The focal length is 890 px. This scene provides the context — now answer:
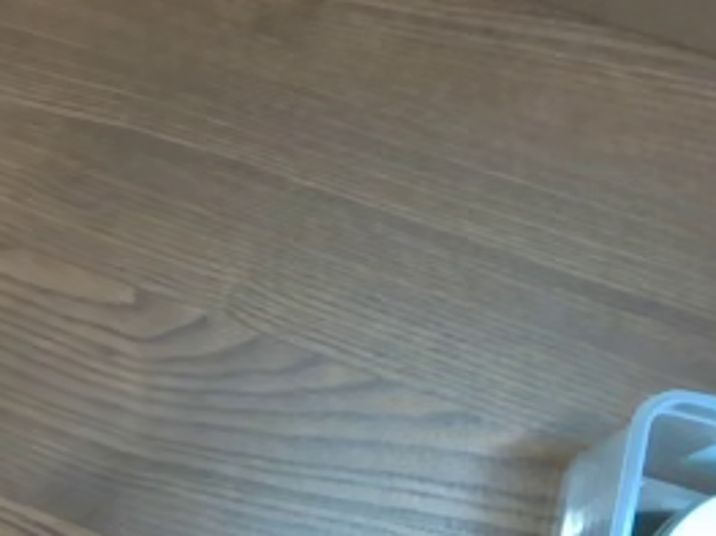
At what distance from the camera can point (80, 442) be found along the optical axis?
0.420 m

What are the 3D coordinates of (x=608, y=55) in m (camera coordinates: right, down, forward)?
(0.142, -0.123, 0.554)

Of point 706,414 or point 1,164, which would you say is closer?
point 706,414

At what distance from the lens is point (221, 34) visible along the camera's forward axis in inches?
20.41

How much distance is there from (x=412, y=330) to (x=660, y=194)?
0.164 metres

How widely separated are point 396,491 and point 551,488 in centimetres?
7.7

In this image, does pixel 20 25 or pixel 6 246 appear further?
pixel 20 25

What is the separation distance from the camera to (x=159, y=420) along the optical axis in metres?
0.431

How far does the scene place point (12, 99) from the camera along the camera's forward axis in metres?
0.481

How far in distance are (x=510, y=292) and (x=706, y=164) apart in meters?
0.142

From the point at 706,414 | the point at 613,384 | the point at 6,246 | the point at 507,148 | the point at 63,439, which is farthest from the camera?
the point at 507,148

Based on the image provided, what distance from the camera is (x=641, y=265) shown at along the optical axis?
0.507 metres

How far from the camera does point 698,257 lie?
20.25 inches

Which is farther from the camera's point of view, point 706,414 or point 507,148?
point 507,148

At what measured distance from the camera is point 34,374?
16.84 inches

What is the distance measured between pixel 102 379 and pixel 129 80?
0.578ft

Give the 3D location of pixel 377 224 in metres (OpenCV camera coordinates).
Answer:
(0.008, -0.023, 0.490)

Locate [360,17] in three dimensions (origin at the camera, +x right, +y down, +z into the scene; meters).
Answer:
(-0.001, -0.147, 0.537)

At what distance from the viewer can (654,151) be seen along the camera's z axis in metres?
0.535

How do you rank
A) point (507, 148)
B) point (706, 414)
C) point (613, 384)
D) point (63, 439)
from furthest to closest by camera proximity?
point (507, 148) → point (613, 384) → point (63, 439) → point (706, 414)

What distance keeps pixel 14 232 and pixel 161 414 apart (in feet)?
0.419

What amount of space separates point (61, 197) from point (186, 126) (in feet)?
0.265

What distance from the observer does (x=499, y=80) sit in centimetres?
53.6
